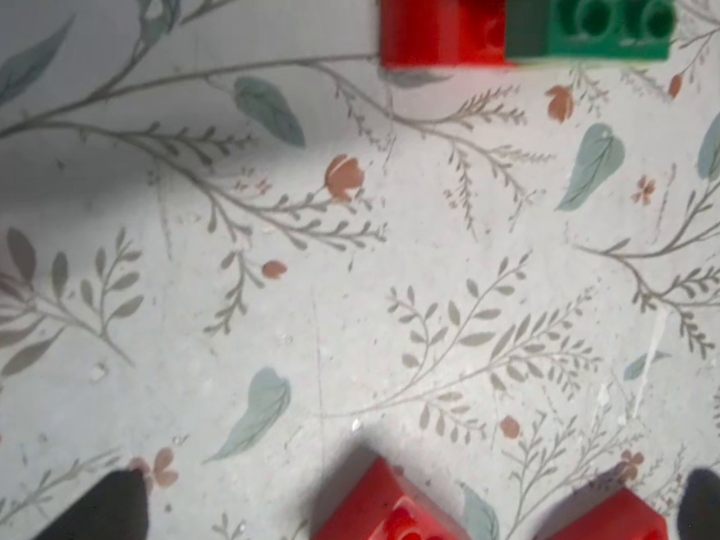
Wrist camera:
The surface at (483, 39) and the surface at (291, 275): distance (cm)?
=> About 7.9 centimetres
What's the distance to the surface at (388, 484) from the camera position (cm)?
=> About 17.2 centimetres
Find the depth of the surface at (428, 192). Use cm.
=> About 16.6 centimetres
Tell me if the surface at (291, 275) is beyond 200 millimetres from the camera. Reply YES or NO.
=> NO
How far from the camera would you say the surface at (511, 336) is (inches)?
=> About 7.4 inches
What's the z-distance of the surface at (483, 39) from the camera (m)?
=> About 0.136 metres
